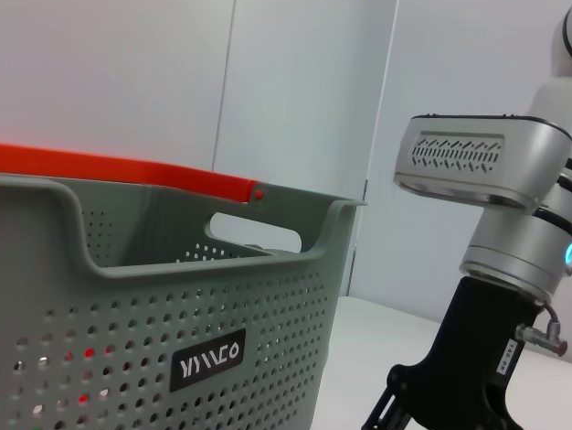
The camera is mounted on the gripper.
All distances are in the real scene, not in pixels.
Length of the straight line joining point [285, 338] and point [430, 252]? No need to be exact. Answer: About 60 cm.
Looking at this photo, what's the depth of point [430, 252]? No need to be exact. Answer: Maybe 92 cm.
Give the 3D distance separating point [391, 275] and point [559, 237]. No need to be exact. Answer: Approximately 65 cm.
